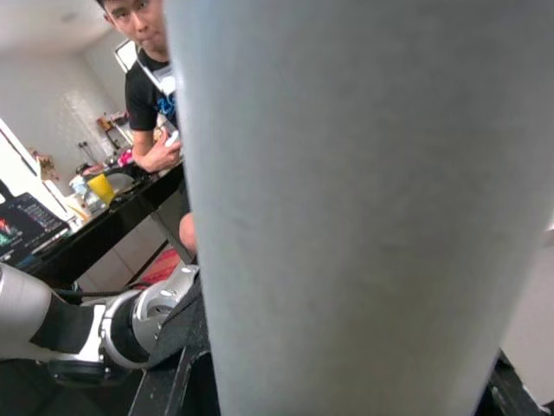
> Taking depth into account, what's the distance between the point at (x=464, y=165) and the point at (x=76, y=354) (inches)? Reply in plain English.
The point at (x=76, y=354) lies at a distance from the point at (x=464, y=165) of about 12.9 in.
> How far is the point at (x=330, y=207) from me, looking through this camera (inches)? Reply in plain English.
Seen from the camera, the point at (x=330, y=207) lies at a depth of 1.8 in.
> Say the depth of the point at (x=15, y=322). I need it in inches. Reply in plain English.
Judging by eye, the point at (x=15, y=322) is 10.0 in from the camera.
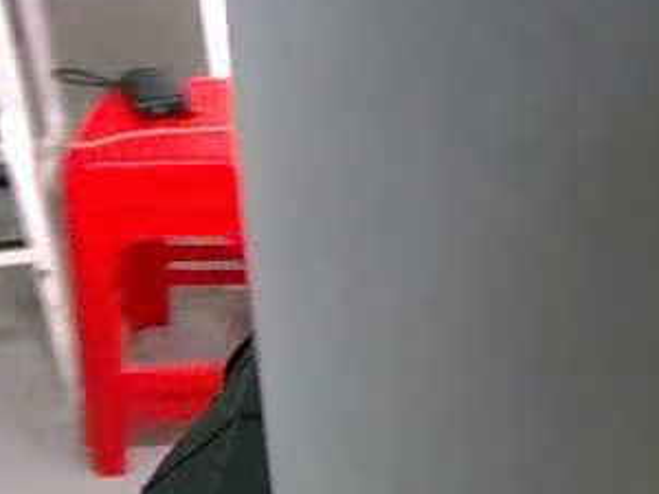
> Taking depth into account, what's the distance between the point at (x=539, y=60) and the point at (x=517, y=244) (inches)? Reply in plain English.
The point at (x=517, y=244) lies at a distance from the point at (x=539, y=60) of about 0.4 in.
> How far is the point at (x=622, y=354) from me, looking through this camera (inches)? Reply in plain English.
Seen from the camera, the point at (x=622, y=354) lies at a depth of 1.8 in.
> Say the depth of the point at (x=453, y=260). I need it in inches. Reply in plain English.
Judging by eye, the point at (x=453, y=260) is 1.8 in from the camera.
